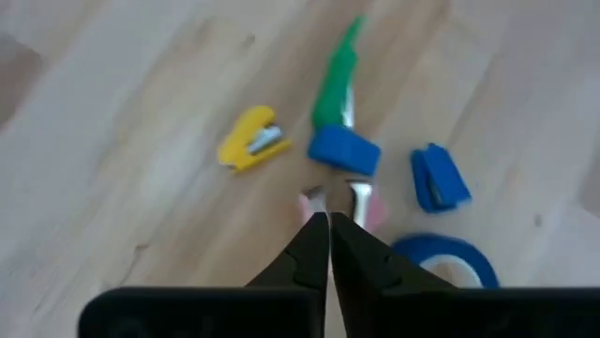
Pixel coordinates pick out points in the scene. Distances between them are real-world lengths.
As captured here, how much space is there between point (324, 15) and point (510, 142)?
0.147 meters

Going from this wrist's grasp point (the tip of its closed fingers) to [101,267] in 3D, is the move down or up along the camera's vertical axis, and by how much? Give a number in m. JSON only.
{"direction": "down", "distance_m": 0.033}

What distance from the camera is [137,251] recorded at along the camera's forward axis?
167 millimetres

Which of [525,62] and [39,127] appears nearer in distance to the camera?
[39,127]

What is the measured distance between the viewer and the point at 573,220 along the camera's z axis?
200 mm

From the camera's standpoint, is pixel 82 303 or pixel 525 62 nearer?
pixel 82 303

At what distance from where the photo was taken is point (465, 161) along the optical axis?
0.194m

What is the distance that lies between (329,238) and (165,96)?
13.8 cm

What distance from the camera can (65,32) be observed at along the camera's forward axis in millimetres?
171

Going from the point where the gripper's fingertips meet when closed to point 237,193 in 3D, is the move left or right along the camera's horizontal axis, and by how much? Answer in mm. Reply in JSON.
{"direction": "left", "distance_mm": 47}

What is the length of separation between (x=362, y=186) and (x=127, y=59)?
0.154m

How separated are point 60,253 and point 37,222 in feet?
0.070

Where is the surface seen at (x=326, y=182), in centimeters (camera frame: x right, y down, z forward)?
(1.5, 0.6, 18.2)

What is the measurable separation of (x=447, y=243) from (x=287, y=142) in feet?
0.337

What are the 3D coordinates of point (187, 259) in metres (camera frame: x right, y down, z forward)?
(-0.064, 0.049, 0.169)

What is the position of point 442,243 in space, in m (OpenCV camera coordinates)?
(0.076, 0.039, 0.163)

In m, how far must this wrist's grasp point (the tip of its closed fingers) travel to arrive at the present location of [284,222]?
0.072

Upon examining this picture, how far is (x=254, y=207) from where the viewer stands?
0.176 m

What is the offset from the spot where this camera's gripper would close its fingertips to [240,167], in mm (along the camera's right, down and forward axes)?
(-43, -21, 53)

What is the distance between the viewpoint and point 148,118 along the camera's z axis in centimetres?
17.3

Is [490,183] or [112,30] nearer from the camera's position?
[112,30]

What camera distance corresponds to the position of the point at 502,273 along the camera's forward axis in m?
0.191

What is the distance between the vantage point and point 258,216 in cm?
17.6

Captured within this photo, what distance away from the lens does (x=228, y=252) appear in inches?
6.79

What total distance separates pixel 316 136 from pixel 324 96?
2.4 centimetres
